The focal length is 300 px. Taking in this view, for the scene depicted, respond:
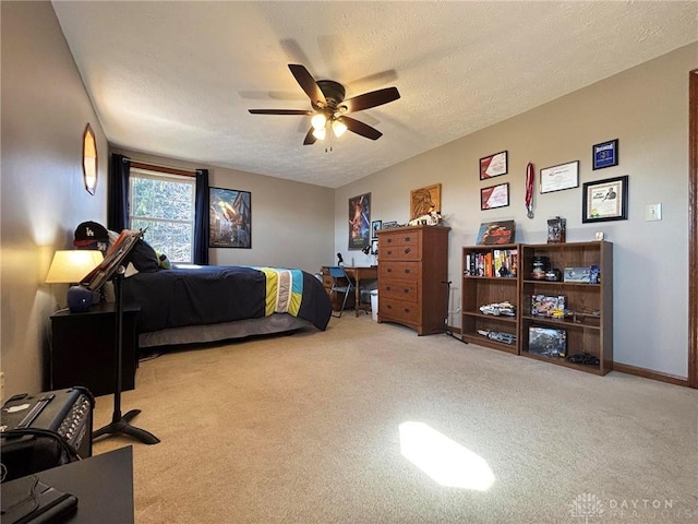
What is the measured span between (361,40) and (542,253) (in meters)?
2.45

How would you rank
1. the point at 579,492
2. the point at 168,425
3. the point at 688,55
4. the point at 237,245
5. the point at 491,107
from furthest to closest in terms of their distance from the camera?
the point at 237,245 > the point at 491,107 > the point at 688,55 > the point at 168,425 > the point at 579,492

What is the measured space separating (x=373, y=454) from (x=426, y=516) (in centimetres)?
35

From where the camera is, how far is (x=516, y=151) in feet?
10.2

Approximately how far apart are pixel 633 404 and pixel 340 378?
182 cm

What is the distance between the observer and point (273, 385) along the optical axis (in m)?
2.04

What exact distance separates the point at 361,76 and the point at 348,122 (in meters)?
0.39

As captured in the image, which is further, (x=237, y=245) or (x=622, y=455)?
(x=237, y=245)

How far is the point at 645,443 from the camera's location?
1.41 metres

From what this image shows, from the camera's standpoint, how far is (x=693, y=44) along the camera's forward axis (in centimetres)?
207

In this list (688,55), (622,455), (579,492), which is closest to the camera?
(579,492)

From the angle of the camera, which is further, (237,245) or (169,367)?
(237,245)

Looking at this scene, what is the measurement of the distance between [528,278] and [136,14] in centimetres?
361

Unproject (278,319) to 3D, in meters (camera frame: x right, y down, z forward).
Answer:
(-0.78, 0.63, 3.28)

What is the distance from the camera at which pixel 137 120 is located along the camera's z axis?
3.29m

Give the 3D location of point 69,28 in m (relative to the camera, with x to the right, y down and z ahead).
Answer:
(-1.87, -1.56, 1.99)

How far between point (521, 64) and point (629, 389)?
2.48m

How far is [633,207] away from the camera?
2338 millimetres

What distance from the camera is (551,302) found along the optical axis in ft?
8.91

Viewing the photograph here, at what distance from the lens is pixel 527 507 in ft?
3.48

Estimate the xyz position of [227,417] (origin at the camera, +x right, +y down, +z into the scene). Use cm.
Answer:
(-67, 86, 164)

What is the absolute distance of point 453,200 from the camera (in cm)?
376

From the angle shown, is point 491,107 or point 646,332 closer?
point 646,332
